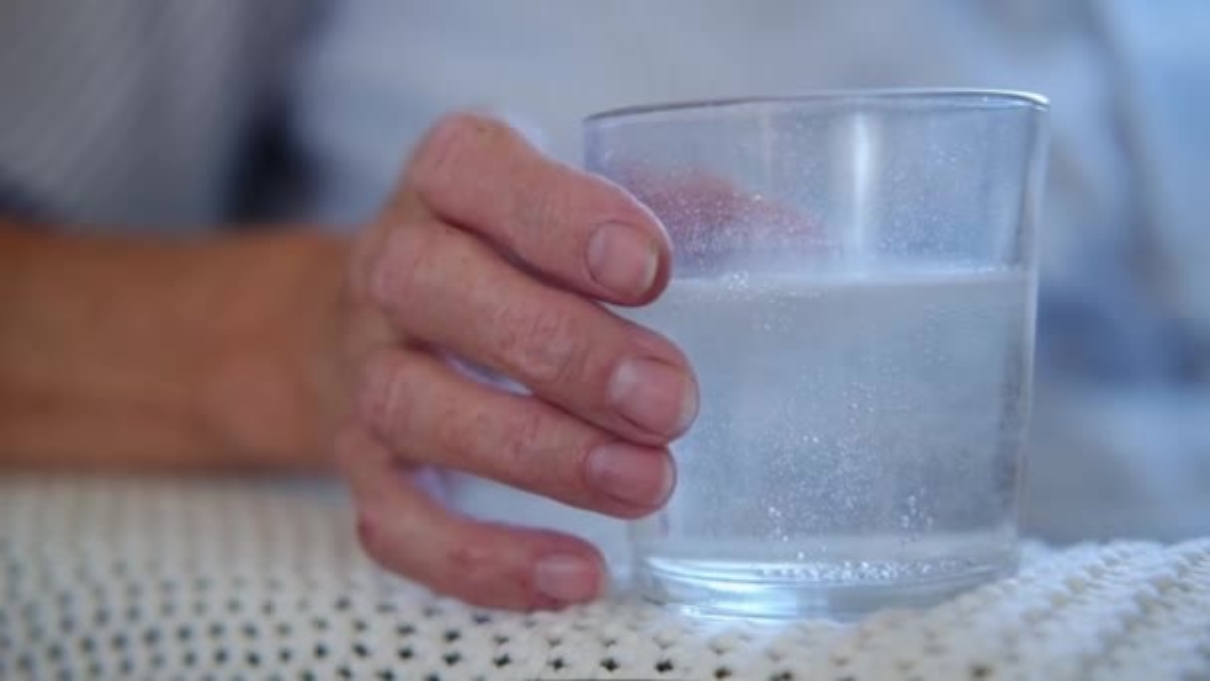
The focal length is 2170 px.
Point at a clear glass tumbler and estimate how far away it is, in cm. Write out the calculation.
Position in the image: (840, 341)
Edges: (832, 616), (848, 94)
Span in pixels = √((848 − 832)² + (616 − 94)²) = 522 px
True span ≈ 9.0 cm
Depth = focal length × true span ÷ span in pixels = 2170 × 9.0 ÷ 522 = 37.4 cm
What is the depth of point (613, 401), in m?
0.384
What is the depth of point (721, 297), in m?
0.375
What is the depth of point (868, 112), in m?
0.365
